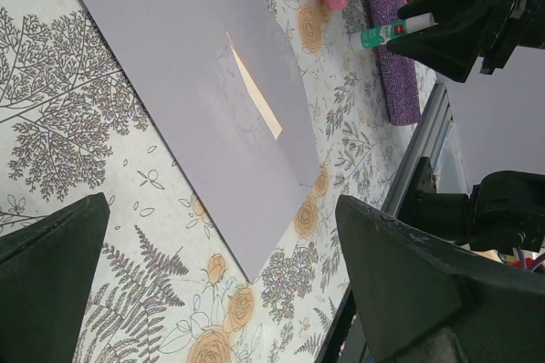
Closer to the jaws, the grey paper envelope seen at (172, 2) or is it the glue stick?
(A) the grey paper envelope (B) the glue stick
(A)
